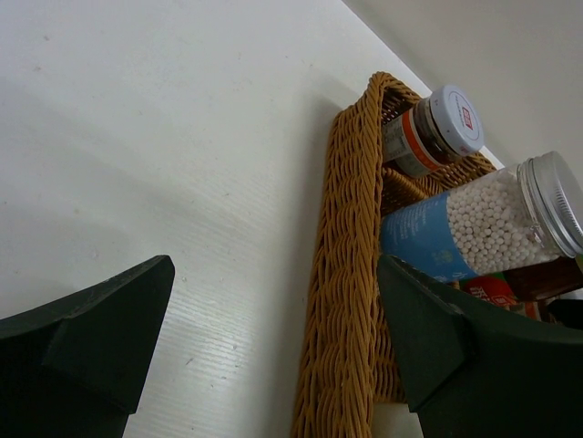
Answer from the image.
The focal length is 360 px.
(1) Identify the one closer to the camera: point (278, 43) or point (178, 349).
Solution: Comparing point (278, 43) with point (178, 349), the nearer to the camera is point (178, 349).
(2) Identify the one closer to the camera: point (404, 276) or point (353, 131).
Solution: Comparing point (404, 276) with point (353, 131), the nearer to the camera is point (404, 276).
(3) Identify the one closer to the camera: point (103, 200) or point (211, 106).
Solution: Comparing point (103, 200) with point (211, 106), the nearer to the camera is point (103, 200).
